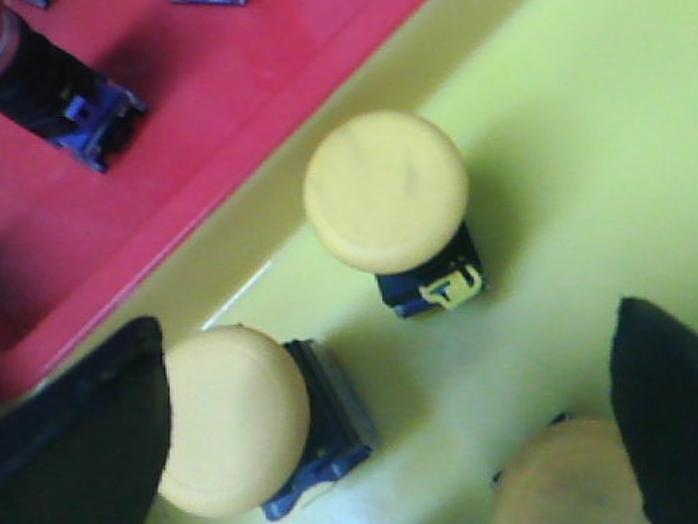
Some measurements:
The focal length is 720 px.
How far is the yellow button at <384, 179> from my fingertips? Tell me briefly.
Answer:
That's about 2.3 inches.
